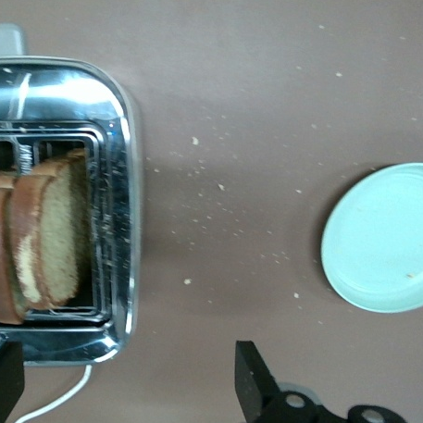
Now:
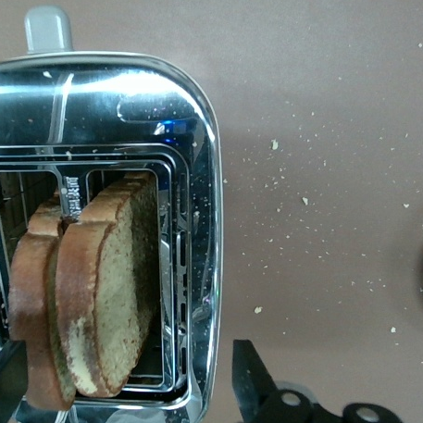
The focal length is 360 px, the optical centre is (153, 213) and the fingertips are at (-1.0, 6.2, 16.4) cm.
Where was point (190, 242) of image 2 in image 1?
[111, 195]
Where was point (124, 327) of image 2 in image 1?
[63, 260]
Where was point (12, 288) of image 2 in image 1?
out of view
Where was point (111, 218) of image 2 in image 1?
[52, 173]
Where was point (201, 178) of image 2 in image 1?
[118, 146]
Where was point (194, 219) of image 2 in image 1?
[113, 176]
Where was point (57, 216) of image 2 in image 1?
[13, 175]
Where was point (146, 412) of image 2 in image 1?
[81, 334]
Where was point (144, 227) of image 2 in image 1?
[82, 191]
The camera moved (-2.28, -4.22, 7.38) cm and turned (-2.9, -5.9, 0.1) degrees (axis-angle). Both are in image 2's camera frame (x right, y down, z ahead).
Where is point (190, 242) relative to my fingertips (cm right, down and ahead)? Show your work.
Match in image 1: (111, 195)
Lens distortion: small
With the camera's turn undone = (111, 195) rotated by (2.9, 5.9, -0.1) degrees = (148, 177)
Parallax in y = 177 - 242 = -65 px
Pixels from centre = 177 - 213 = -36 px
Depth = (focal length * move down - pixels from centre * move ahead) / parallax = (360 * (-4.22) - (-36) * 7.38) / (-65) = (-1519.2 - (-265.68)) / (-65) = -1253.52 / (-65) = 19.3 cm
Right of the camera = (x - centre x) * depth / focal length = (190 - 153) * 19.3 / 360 = 2.0 cm
Down from the camera = (y - centre y) * depth / focal length = (242 - 213) * 19.3 / 360 = 1.6 cm
Offset = (right, down, depth) - fingertips = (2.0, 1.6, 19.3) - (-1.0, 6.2, 16.4) = (3.0, -4.6, 2.9) cm
If I closed now, would that point be between the fingertips? no
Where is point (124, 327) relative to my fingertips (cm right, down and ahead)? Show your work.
Match in image 1: (63, 260)
Lens distortion: small
With the camera's turn undone = (63, 260) rotated by (2.9, 5.9, -0.1) degrees = (102, 241)
Parallax in y = 241 - 327 = -86 px
Pixels from centre = 241 - 213 = 28 px
Depth = (focal length * move down - pixels from centre * move ahead) / parallax = (360 * (-4.22) - 28 * 7.38) / (-86) = (-1519.2 - 206.64) / (-86) = -1725.84 / (-86) = 20.1 cm
Right of the camera = (x - centre x) * depth / focal length = (124 - 153) * 20.1 / 360 = -1.6 cm
Down from the camera = (y - centre y) * depth / focal length = (327 - 213) * 20.1 / 360 = 6.4 cm
Offset = (right, down, depth) - fingertips = (-1.6, 6.4, 20.1) - (-1.0, 6.2, 16.4) = (-0.6, 0.2, 3.7) cm
If I closed now, would that point be between the fingertips? no
